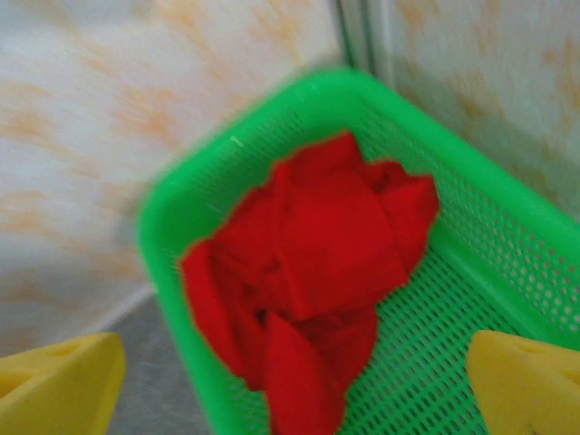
Question: From the camera's point of view, is the spot at <273, 317> or the spot at <200, 243> farther away?
Answer: I think the spot at <200, 243>.

Question: From the camera's point of view, is the spot at <366, 422> or the spot at <345, 37> farther away?
Answer: I think the spot at <345, 37>.

